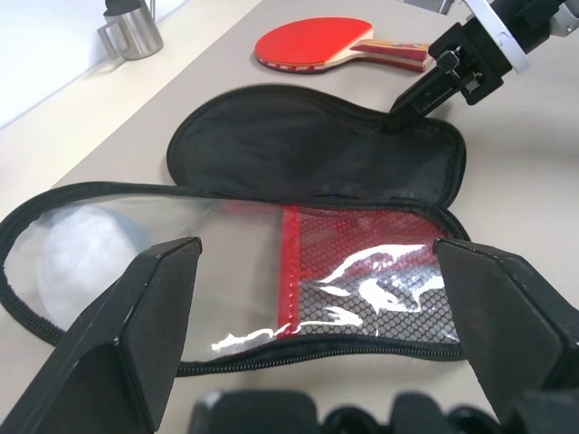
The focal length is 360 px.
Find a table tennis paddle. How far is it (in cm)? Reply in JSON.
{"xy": [308, 45], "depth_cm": 46.1}
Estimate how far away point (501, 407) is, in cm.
7.2
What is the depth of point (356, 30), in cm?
46.2
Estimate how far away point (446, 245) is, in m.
0.100
